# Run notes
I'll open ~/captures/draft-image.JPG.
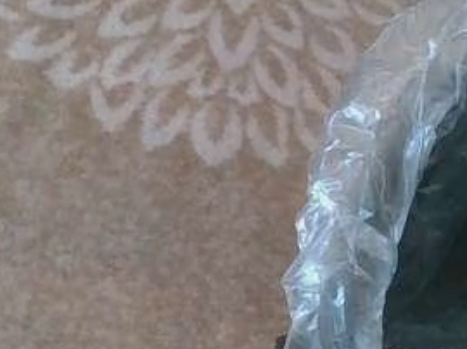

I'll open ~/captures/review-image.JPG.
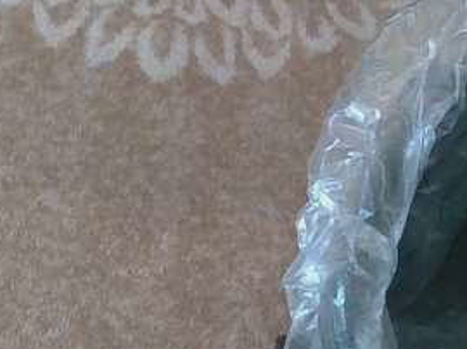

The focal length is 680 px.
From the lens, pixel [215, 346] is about 17.6 in away.
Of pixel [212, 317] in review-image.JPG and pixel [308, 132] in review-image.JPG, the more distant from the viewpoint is pixel [308, 132] in review-image.JPG.
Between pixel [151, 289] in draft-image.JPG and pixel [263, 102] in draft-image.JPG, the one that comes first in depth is pixel [151, 289] in draft-image.JPG.
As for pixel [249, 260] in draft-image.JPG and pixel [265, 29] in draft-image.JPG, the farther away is pixel [265, 29] in draft-image.JPG.
